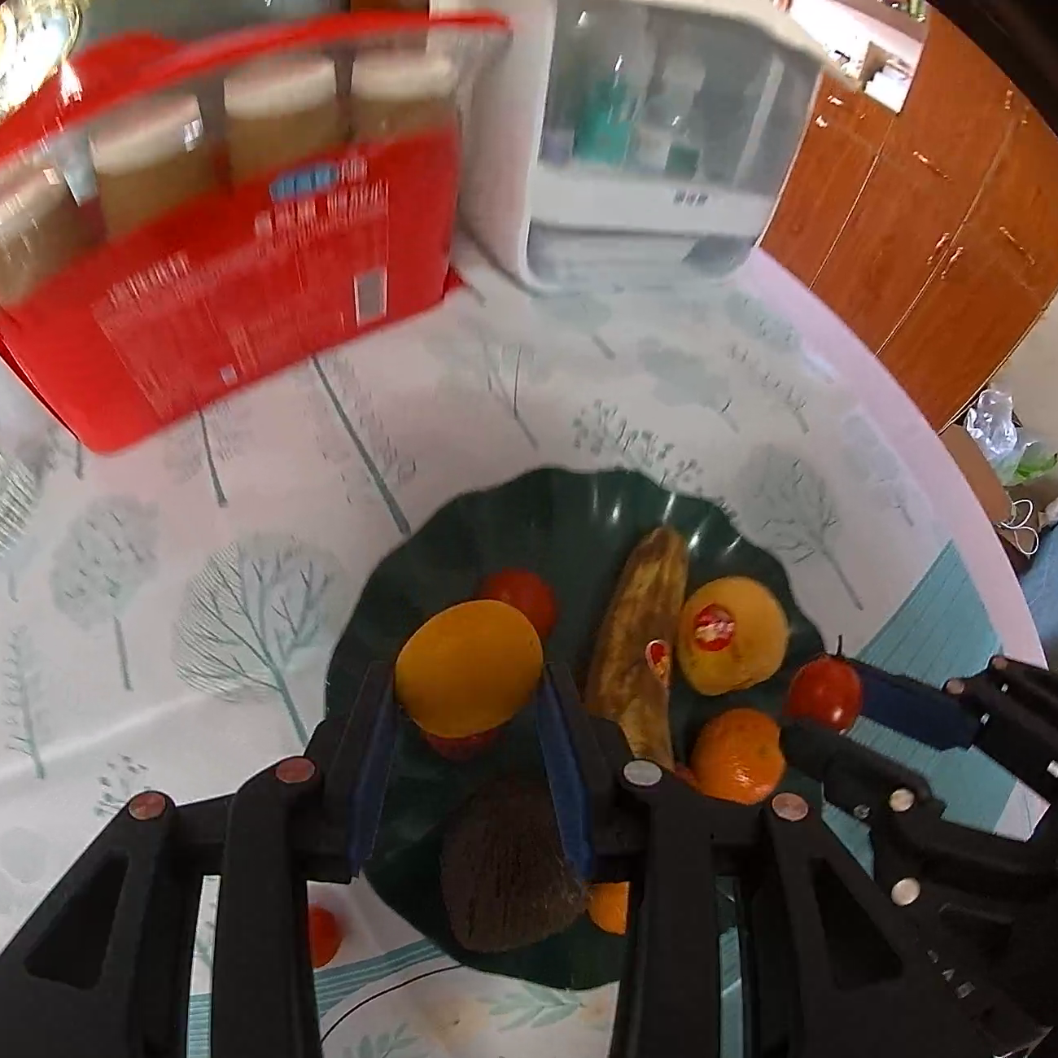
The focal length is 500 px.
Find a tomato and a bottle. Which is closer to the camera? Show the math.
Tomato: pixel (519, 589), depth ≈ 20.9 cm
Bottle: pixel (664, 148), depth ≈ 23.7 cm
Depths: 20.9 < 23.7
Answer: tomato
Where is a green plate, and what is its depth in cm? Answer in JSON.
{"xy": [569, 526], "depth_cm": 23.8}
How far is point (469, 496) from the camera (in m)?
0.23
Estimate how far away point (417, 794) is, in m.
0.19
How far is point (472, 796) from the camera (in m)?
0.16
